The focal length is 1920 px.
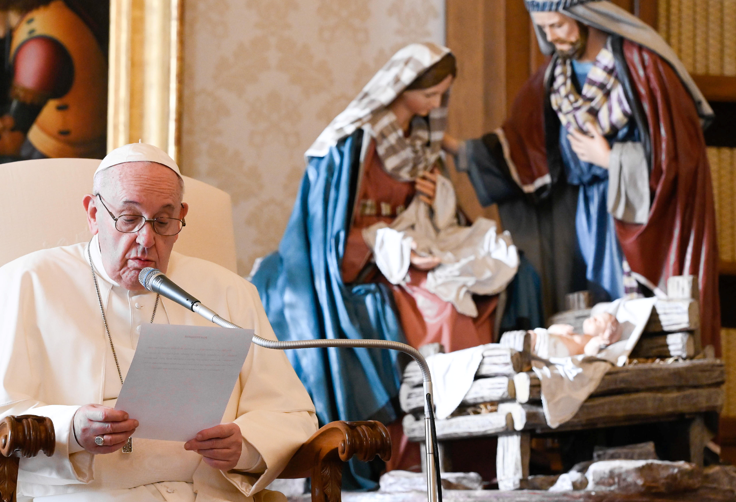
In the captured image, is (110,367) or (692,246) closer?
(110,367)

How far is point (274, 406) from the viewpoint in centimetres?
433

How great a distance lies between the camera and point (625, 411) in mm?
6722

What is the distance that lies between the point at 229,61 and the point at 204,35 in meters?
0.18

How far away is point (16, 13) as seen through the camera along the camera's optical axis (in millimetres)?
8273

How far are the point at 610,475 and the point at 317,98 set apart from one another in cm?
370

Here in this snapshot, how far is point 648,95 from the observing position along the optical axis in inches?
318

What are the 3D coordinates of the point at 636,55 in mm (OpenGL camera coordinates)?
(1158, 840, -8257)

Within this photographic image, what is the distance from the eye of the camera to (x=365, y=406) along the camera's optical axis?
286 inches

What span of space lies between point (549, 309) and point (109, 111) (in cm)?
217

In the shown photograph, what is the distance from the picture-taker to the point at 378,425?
389 cm

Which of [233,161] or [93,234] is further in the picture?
[233,161]

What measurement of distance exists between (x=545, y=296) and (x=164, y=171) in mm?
4642

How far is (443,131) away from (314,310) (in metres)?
1.26

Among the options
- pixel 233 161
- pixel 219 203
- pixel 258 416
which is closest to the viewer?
pixel 258 416

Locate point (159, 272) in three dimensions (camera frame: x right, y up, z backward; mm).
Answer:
(-393, -41, -3617)

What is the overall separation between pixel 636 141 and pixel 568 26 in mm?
615

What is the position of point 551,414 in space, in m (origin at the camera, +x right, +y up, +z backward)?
(0.62, -0.55, -6.45)

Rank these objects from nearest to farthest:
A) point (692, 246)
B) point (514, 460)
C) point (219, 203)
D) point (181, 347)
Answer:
point (181, 347), point (219, 203), point (514, 460), point (692, 246)

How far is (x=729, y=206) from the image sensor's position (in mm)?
9323

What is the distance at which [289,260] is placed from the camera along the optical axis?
25.8 feet

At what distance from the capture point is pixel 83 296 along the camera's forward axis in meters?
4.35

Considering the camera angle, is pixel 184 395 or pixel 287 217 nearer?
pixel 184 395
